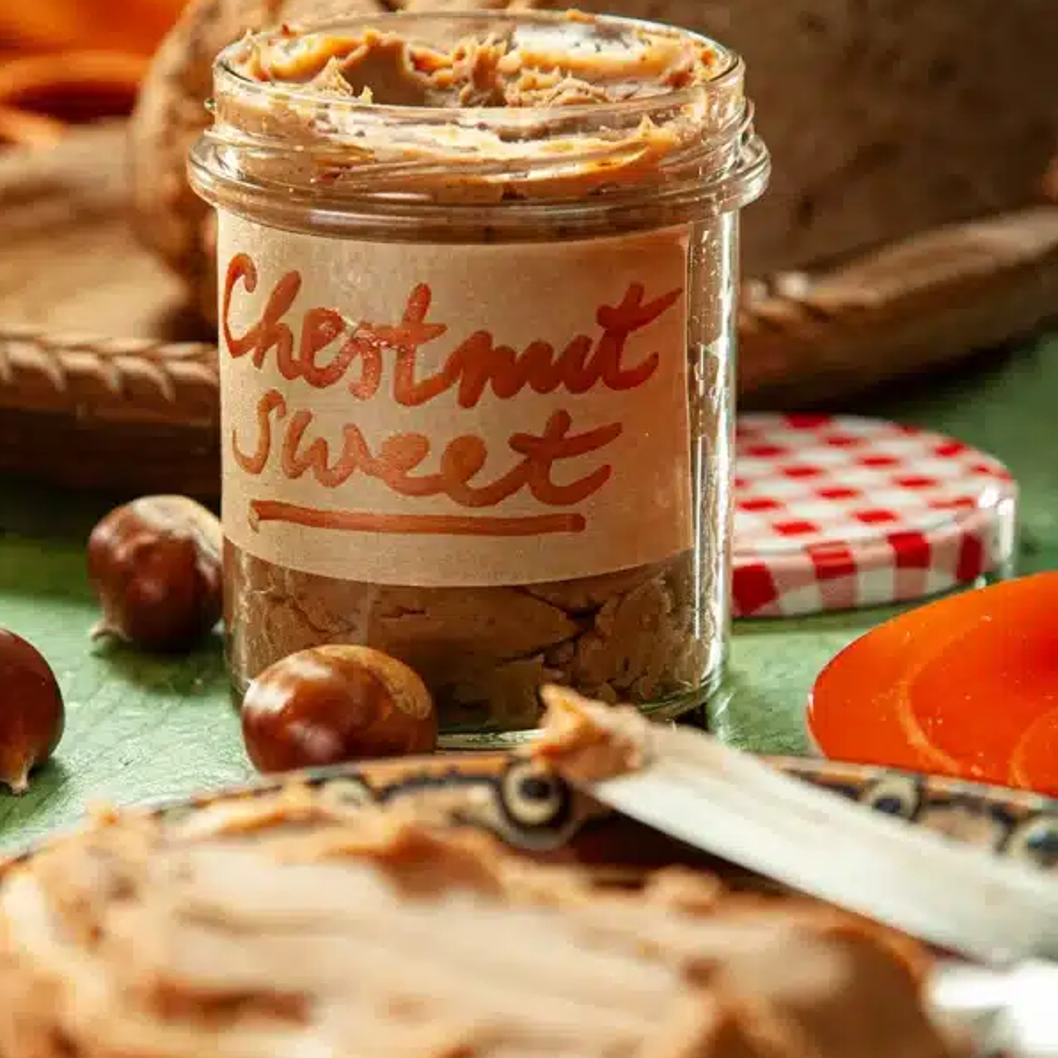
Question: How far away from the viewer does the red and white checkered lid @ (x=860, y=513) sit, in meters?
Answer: 0.627 meters

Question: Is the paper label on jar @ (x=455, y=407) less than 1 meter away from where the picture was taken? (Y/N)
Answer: Y

